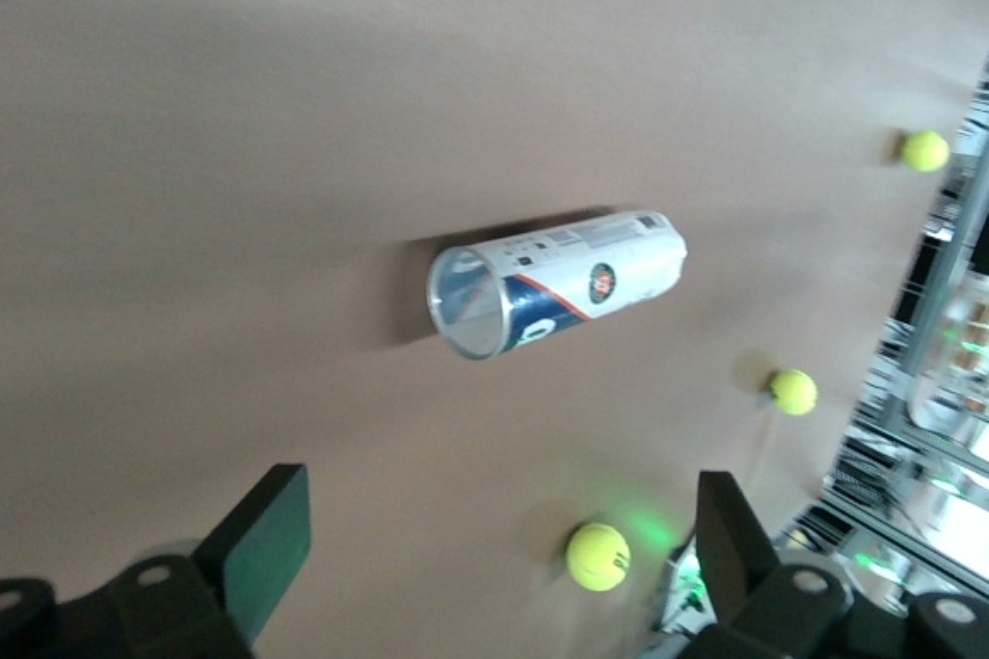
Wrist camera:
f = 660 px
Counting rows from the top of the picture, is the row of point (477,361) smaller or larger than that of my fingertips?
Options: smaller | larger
smaller

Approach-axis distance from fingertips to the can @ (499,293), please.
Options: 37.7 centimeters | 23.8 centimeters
23.8 centimeters

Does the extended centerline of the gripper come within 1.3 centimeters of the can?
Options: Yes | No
No

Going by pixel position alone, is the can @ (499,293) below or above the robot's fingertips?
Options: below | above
above

